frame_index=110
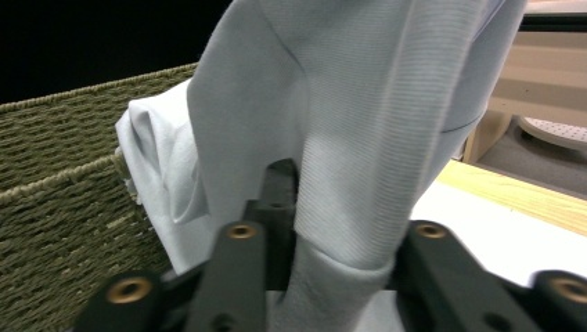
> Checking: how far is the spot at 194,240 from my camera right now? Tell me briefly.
Roughly 17.6cm.
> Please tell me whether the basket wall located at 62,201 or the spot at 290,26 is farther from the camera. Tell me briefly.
the basket wall located at 62,201
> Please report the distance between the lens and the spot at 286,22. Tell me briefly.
About 8.4cm from the camera.
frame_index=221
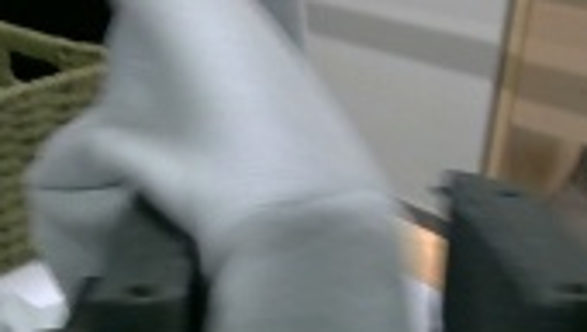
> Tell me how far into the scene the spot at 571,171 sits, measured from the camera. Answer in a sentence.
That's 204.7cm.
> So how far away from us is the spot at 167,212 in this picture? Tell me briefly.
9.0cm, roughly.
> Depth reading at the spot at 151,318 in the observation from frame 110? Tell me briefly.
5.3cm from the camera.
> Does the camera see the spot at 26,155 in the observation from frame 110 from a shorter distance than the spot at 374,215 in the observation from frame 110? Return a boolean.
False
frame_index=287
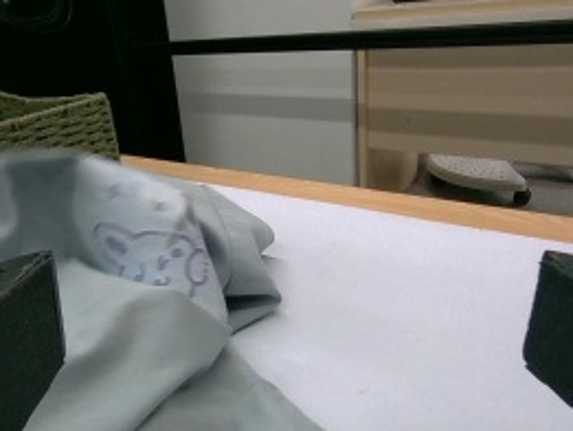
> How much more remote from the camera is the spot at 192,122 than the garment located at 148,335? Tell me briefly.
Roughly 164.1cm.
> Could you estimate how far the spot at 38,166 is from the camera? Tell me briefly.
24.9cm, roughly.
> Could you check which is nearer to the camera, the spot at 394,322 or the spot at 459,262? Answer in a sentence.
It's the spot at 394,322.
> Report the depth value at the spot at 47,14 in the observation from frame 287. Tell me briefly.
Maybe 141.2cm.
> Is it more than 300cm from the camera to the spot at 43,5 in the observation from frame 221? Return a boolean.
False
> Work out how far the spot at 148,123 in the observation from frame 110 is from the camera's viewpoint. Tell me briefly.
Somewhere near 19.9cm.
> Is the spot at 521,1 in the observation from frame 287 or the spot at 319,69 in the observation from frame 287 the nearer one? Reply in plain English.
The spot at 521,1 in the observation from frame 287, I think.
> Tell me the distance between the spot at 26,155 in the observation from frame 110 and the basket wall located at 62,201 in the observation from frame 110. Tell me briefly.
About 25.1cm.
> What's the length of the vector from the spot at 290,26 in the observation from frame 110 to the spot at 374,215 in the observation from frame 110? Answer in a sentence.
It's about 5.6cm.
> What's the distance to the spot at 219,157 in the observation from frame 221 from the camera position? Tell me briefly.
Depth: 8.8cm.
